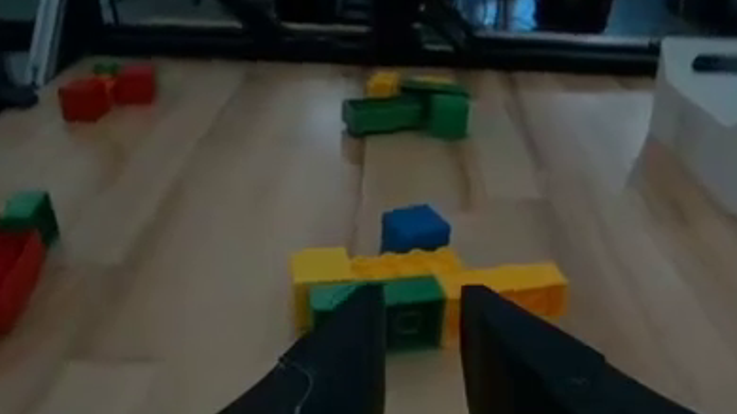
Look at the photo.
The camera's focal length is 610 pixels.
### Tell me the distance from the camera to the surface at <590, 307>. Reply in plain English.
About 339 mm from the camera.

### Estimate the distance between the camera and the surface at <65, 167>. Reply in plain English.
466 mm.

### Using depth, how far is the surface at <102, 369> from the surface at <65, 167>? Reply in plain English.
Looks like 234 mm.

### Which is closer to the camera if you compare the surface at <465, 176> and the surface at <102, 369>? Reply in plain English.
Closer: the surface at <102, 369>

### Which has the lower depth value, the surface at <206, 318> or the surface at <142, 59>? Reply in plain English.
Going with the surface at <206, 318>.

